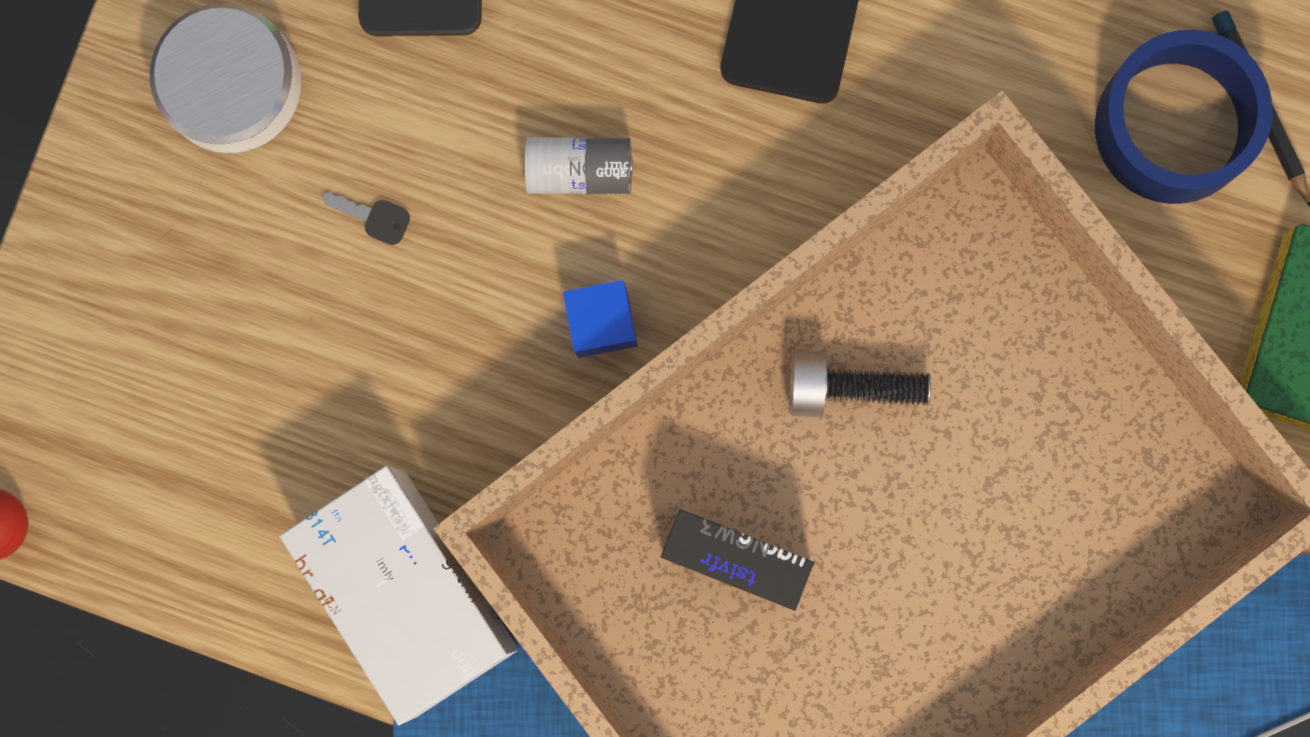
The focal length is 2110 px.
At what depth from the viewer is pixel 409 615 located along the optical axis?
1.17 meters

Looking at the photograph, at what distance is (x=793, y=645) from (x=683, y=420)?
0.15 metres

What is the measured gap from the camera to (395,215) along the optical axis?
49.74 inches

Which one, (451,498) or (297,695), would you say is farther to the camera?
(297,695)

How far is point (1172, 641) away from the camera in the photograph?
1.15m

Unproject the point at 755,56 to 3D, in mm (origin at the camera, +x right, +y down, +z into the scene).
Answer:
(60, -186, 1259)

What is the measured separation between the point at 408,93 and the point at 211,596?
12.69 inches

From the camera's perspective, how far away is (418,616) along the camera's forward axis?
1172mm

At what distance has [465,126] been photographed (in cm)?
127.0

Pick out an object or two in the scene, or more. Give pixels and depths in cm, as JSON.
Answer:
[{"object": "key", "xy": [374, 217], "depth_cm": 126.4}, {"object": "block", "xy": [600, 319], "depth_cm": 122.0}]

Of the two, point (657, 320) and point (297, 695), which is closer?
point (657, 320)

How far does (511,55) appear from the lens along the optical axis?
1.27 meters

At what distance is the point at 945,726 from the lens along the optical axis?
122.0cm

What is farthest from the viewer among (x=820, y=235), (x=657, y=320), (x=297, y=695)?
(x=297, y=695)

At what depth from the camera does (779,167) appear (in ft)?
4.13

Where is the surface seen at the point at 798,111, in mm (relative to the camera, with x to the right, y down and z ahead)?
(86, -153, 1263)

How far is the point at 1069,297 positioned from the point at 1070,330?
19mm

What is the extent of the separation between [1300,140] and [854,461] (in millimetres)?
325
